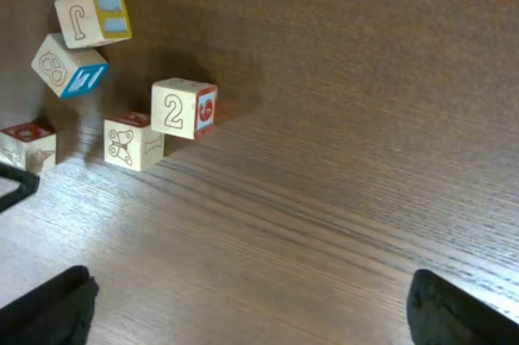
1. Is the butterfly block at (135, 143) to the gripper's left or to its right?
left
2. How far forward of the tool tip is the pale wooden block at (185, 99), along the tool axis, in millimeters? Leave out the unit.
146
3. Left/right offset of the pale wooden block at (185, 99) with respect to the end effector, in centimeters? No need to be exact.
left 4
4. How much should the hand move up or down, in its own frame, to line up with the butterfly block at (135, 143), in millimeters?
down 31
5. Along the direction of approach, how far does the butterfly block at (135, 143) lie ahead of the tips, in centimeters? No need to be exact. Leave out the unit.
15
